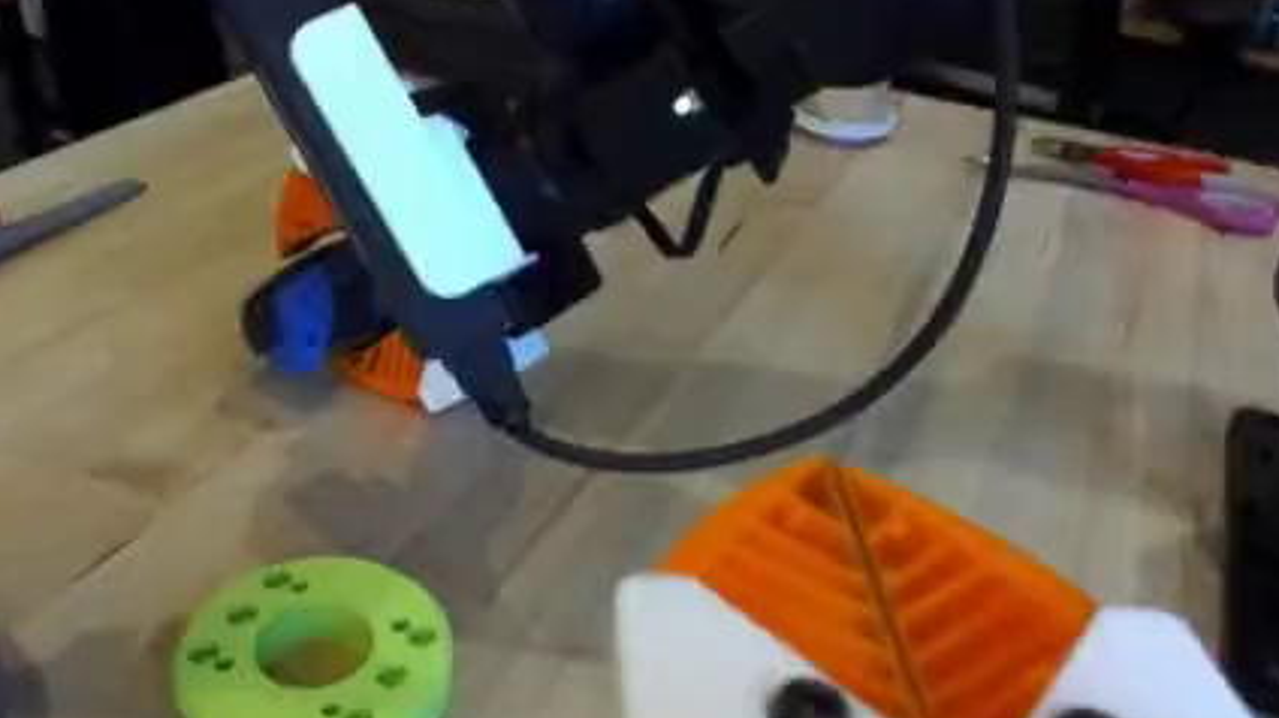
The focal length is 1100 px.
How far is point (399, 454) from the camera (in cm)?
47.3
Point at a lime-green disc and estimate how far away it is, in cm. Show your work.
Pixel: (315, 647)
Edges: (173, 674), (450, 674)
Span in pixels = 450 - 173 = 277 px
Physical span ≈ 8.7 cm
Depth = focal length × physical span / span in pixels = 1100 × 8.7 / 277 = 34.5 cm
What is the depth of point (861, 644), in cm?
13.0
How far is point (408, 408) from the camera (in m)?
0.501
